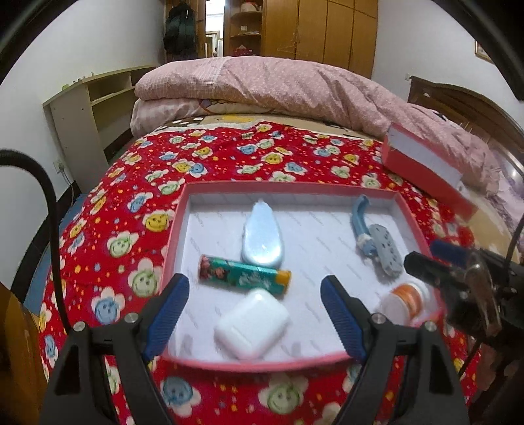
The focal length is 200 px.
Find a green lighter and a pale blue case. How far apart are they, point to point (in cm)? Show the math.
Green lighter: at (244, 276), depth ≈ 16.5 cm
Pale blue case: at (262, 235), depth ≈ 19.3 cm
Difference in the image plane ≈ 3.7 cm
Depth difference = 19.3 − 16.5 = 2.8 cm
Total distance = √(difference in the image plane² + depth difference²) = √(3.7² + 2.8²) = 4.6 cm
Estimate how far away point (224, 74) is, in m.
0.531
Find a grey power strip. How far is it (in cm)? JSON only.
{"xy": [386, 252], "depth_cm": 18.5}
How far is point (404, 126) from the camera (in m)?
0.508
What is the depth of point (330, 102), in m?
0.551
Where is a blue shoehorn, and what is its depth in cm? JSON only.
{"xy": [359, 212], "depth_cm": 22.0}
